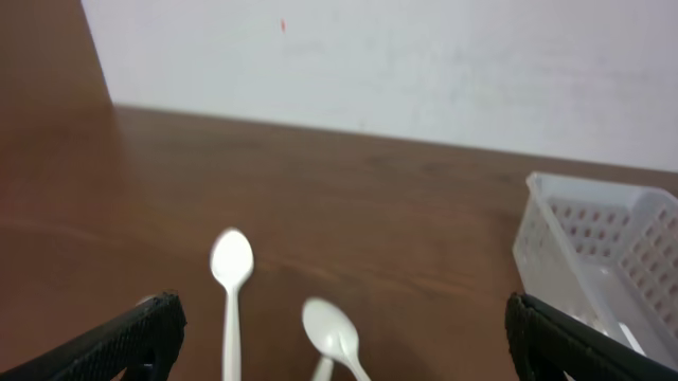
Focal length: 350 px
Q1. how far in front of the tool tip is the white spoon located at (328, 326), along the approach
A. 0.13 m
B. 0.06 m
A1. A

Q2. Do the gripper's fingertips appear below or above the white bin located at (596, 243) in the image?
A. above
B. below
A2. B

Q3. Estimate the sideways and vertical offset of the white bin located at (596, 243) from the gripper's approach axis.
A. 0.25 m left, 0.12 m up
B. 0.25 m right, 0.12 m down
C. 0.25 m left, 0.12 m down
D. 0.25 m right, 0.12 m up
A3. B

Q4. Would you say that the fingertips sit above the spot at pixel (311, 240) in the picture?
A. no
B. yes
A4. A

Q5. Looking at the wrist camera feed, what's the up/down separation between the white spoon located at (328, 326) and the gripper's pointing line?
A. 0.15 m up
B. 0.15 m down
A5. B

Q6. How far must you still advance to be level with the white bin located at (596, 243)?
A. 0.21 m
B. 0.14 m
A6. A

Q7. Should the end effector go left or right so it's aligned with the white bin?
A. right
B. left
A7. A

